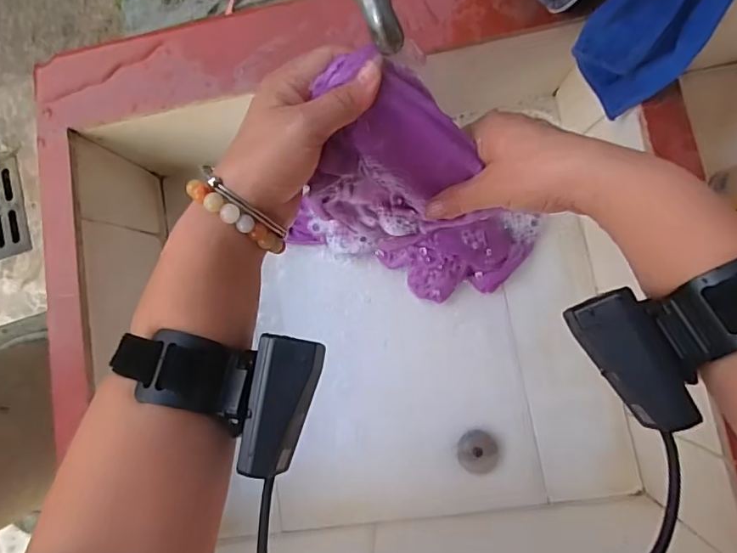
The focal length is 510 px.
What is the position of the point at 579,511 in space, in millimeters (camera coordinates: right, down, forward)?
(222, 248, 592)

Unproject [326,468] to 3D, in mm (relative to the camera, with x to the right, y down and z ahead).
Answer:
(-50, 218, 609)

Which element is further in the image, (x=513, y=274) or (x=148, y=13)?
(x=148, y=13)

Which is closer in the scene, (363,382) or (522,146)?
(522,146)

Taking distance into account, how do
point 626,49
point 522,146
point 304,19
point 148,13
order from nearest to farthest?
point 522,146 < point 626,49 < point 304,19 < point 148,13

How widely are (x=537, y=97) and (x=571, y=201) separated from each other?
0.38m

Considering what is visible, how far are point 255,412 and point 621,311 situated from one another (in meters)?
0.19

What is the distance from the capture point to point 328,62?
0.928 feet

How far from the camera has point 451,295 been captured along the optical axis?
1.971 feet

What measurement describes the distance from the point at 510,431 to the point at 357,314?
213mm

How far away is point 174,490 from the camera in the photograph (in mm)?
245

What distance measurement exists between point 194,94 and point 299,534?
1.585 feet

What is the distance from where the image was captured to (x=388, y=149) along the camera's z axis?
0.31 metres

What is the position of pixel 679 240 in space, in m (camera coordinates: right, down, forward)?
(0.150, -0.018, 0.262)

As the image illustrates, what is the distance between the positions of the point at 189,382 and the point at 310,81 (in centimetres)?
17.4

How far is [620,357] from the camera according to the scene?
0.889 ft

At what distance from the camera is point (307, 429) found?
61.1cm

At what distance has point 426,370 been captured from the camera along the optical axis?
24.18 inches

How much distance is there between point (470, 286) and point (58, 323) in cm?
43.1

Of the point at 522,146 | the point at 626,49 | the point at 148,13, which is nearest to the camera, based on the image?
the point at 522,146

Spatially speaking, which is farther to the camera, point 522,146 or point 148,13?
point 148,13

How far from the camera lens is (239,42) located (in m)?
0.46

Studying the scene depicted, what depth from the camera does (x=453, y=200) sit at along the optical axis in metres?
0.35
